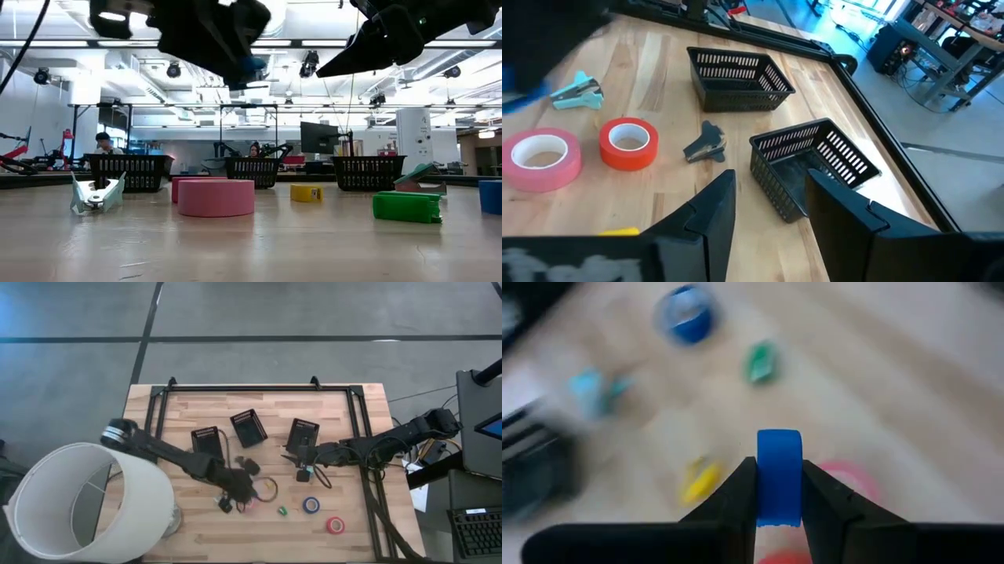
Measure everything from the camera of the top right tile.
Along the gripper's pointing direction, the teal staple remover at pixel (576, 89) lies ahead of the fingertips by 220 millimeters.
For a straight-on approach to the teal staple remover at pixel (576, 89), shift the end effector 227 millimeters left and 4 millimeters up.
